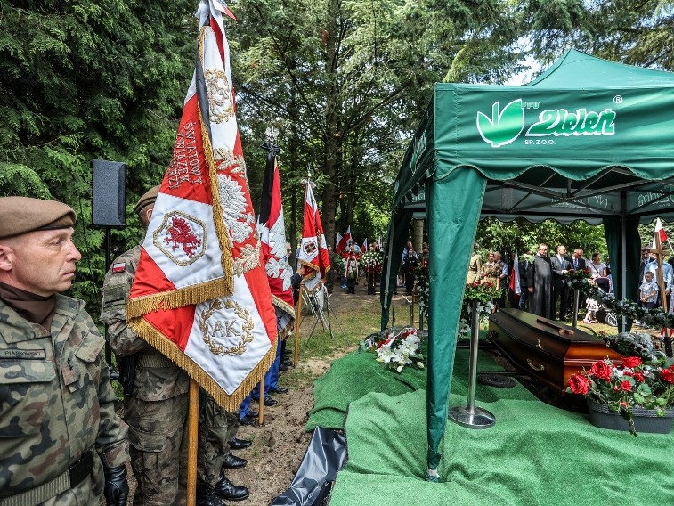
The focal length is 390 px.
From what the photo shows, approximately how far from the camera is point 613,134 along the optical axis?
116 inches

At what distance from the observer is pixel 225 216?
8.11 ft

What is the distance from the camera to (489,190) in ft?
19.6

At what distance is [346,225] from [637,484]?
17149mm

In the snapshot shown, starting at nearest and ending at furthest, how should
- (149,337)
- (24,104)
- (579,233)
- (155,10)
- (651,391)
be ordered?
(149,337), (651,391), (24,104), (155,10), (579,233)

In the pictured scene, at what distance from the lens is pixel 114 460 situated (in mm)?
1751

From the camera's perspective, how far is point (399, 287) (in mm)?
17338

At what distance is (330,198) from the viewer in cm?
1363

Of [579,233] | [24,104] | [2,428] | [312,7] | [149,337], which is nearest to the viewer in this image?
[2,428]

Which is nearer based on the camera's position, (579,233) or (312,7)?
(312,7)

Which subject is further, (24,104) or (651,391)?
(24,104)

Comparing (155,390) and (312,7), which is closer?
(155,390)

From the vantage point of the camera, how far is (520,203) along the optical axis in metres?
6.60

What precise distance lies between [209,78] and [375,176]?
39.3 ft

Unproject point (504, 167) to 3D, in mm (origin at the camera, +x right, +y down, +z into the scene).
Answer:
(1251, -636, 2978)

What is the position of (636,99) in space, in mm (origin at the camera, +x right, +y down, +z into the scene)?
(2172, -1116, 2912)

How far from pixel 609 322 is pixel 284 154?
11623mm

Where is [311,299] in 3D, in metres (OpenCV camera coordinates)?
(-0.54, 0.97, 8.23)

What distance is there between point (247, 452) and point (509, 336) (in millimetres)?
3548

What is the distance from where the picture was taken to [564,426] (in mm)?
3414

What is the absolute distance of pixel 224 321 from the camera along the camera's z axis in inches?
96.0

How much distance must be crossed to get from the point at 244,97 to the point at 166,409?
1217 centimetres

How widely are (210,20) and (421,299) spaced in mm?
4319
